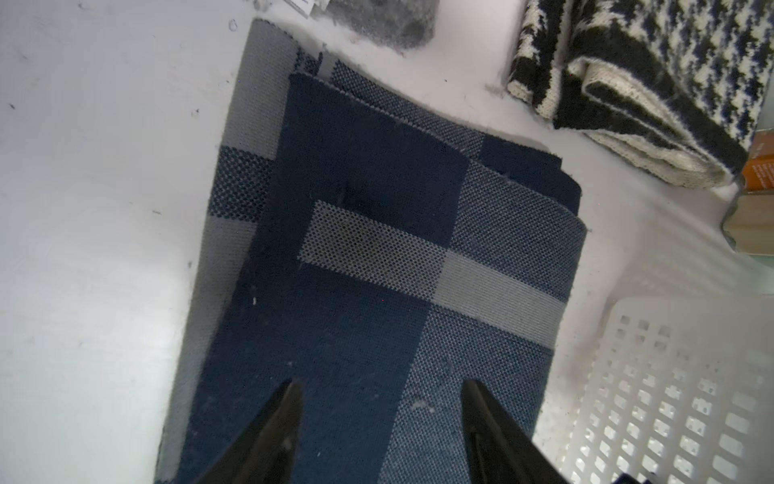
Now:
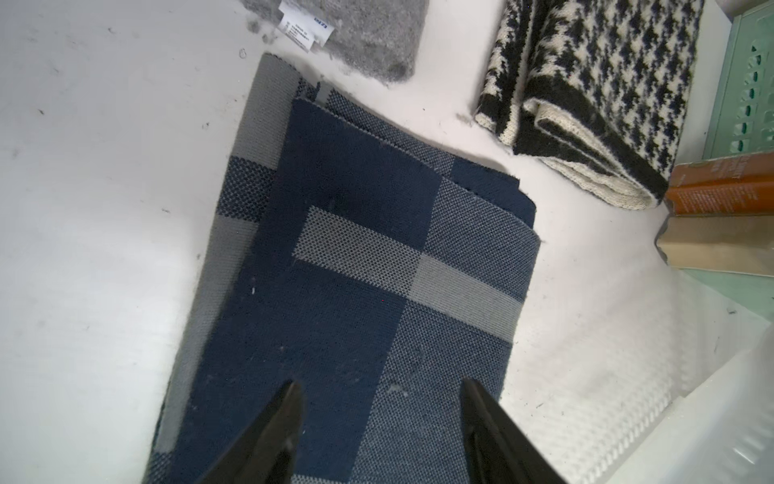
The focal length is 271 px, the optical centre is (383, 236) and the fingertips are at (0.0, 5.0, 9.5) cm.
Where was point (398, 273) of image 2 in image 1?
[420, 274]
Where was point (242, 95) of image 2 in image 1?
[232, 72]
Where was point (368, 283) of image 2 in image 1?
[386, 287]
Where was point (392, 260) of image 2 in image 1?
[413, 260]
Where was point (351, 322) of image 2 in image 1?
[367, 331]
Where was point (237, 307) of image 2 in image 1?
[237, 319]
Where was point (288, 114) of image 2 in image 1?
[285, 93]
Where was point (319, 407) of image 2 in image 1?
[335, 426]
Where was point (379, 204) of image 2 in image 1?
[396, 195]
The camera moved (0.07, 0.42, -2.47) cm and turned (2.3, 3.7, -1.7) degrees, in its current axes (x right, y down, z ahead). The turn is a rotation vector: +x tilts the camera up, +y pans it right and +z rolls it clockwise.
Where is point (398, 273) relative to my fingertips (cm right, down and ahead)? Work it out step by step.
Match in image 1: (420, 274)
Lens distortion: small
Without the rotation = (420, 274) rotated by (-2.3, -3.7, 1.7) degrees = (401, 286)
Parallax in y = 286 − 273 = 13 px
Pixels from centre = 286 − 236 = 50 px
Depth = (focal length × move down − pixels from centre × move ahead) / parallax = (271 × 0.42 − 50 × (-2.47)) / 13 = (113.82 − (-123.5)) / 13 = 237.32 / 13 = 18.3 cm
Right of the camera ≈ 1.0 cm
Down from the camera ≈ 2.3 cm
Offset = (right, down, depth) − fingertips = (1.0, 2.3, 18.3) − (0.0, 5.0, 9.5) = (1.0, -2.7, 8.8) cm
If I closed now, would that point be between the fingertips? no
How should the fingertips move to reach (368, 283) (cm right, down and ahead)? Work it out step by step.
Match in image 1: (386, 287)
Lens distortion: small
Without the rotation = (386, 287) rotated by (-2.3, -3.7, 1.7) degrees = (367, 298)
Parallax in y = 298 − 283 = 15 px
Pixels from centre = 298 − 236 = 62 px
Depth = (focal length × move down − pixels from centre × move ahead) / parallax = (271 × 0.42 − 62 × (-2.47)) / 15 = (113.82 − (-153.14)) / 15 = 266.96 / 15 = 17.8 cm
Right of the camera ≈ -1.0 cm
Down from the camera ≈ 2.9 cm
Offset = (right, down, depth) − fingertips = (-1.0, 2.9, 17.8) − (0.0, 5.0, 9.5) = (-1.0, -2.1, 8.3) cm
If I closed now, would that point be between the fingertips? no
